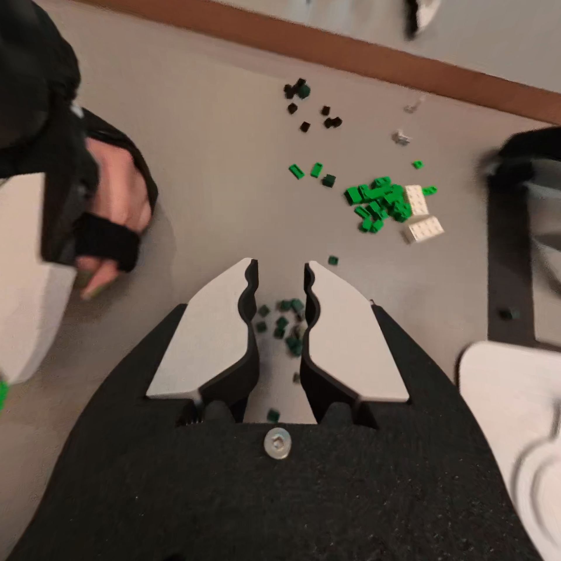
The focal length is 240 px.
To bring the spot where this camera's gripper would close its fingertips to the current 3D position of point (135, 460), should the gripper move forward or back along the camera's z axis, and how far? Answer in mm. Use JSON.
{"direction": "back", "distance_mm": 97}

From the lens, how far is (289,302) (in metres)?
0.201

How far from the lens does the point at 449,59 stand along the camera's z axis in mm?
259

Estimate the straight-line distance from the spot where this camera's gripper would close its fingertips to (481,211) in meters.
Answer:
0.250

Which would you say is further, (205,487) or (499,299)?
(499,299)

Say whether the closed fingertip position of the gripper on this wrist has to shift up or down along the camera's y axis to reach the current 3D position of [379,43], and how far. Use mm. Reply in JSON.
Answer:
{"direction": "up", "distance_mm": 247}

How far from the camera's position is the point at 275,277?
216 mm

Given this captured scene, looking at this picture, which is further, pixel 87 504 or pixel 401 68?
pixel 401 68

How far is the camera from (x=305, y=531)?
3.9 centimetres

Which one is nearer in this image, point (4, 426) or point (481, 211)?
point (4, 426)

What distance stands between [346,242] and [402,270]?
60 mm

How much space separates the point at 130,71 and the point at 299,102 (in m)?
0.185

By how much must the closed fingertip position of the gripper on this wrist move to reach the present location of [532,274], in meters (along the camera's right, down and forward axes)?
(0.257, 0.003, 0.097)

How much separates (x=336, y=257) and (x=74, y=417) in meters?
0.248

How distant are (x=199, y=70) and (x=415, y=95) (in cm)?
25.4

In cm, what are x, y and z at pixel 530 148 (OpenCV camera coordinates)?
(23.8, -12.6, 22.4)

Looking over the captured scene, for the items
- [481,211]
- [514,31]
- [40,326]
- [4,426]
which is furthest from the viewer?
[514,31]

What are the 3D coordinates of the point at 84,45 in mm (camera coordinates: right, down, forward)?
(-211, -254, 254)

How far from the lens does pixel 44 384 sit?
0.179m

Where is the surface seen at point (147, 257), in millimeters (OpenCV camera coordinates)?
(-118, -21, 209)

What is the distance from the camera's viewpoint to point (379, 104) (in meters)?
0.275

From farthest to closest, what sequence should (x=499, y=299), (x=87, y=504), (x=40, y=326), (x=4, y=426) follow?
(x=499, y=299) → (x=4, y=426) → (x=40, y=326) → (x=87, y=504)

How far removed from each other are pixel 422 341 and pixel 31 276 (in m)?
0.268

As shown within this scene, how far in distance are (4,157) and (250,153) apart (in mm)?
183

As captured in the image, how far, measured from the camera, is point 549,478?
0.610 feet

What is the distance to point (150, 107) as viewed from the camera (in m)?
0.244

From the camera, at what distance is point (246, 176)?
9.33 inches
